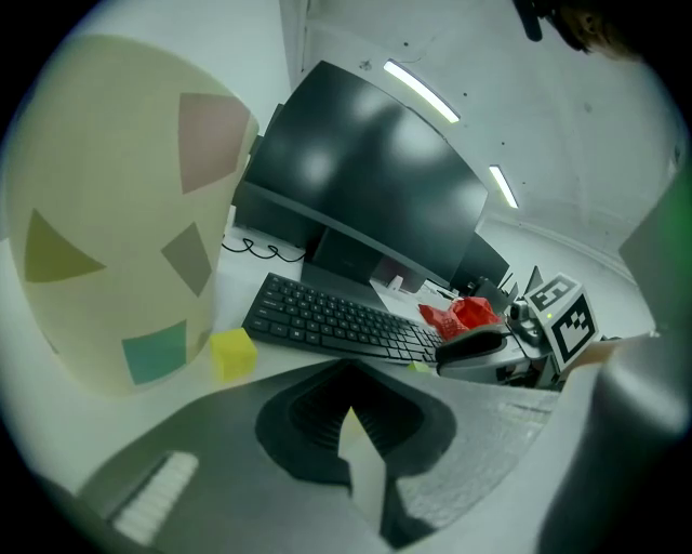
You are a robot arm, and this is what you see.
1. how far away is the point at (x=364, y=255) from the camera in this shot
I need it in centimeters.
41.8 cm
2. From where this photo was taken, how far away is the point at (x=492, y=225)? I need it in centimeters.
323.5 cm
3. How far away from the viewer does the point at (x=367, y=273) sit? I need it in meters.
0.440 m
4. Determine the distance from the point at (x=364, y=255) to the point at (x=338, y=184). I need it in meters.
0.194 m
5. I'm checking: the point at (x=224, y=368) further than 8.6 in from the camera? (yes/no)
No
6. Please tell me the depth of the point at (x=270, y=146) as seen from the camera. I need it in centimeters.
22.0 cm
